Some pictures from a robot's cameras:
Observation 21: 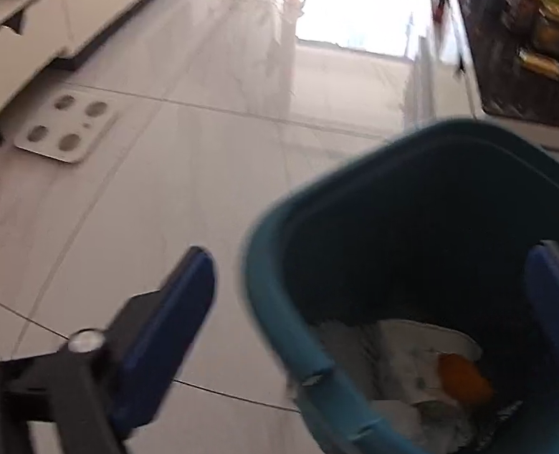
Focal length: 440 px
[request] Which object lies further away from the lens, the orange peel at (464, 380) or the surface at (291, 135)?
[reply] Looks like the surface at (291, 135).
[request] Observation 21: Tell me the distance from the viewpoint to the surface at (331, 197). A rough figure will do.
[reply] It's 0.2 m away.
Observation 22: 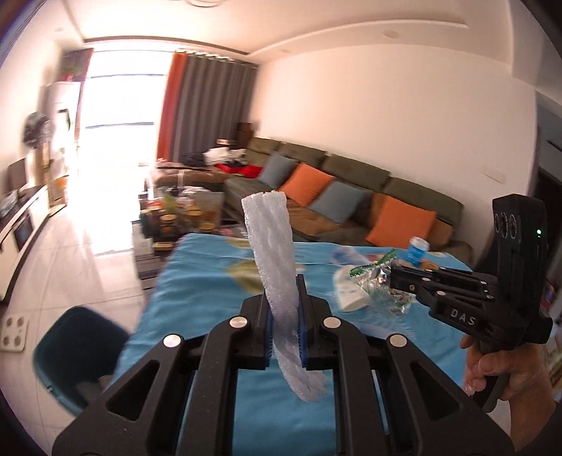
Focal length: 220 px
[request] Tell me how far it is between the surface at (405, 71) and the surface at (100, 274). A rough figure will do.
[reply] ~3.3 m
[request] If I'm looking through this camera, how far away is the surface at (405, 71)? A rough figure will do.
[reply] 1.5 m or so.
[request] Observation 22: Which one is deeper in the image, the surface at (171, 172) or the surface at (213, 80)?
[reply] Probably the surface at (213, 80).
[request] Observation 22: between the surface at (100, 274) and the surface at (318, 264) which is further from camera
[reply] The surface at (100, 274) is deeper.
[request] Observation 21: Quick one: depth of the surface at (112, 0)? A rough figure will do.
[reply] Maybe 1.5 m.
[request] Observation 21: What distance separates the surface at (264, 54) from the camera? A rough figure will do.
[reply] 1.6 m.
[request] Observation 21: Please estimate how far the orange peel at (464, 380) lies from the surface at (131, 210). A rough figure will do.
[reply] They're about 0.9 m apart.
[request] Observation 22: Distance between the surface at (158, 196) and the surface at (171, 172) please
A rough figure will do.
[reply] I get 1.0 m.
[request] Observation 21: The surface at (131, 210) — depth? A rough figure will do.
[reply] About 1.1 m from the camera.
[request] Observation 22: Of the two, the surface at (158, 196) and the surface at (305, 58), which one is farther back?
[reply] The surface at (305, 58) is the farther one.
